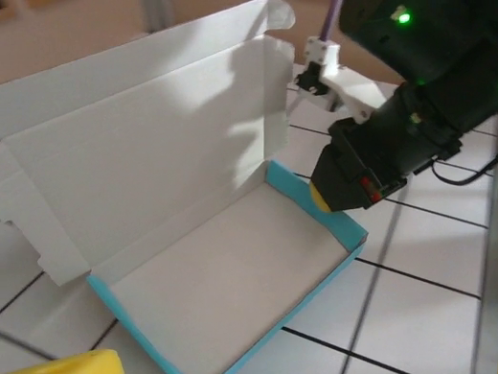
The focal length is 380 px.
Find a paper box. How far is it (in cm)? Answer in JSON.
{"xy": [143, 182], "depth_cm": 29.2}
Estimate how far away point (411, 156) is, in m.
0.279
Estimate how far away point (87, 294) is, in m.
0.349
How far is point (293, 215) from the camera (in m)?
0.410
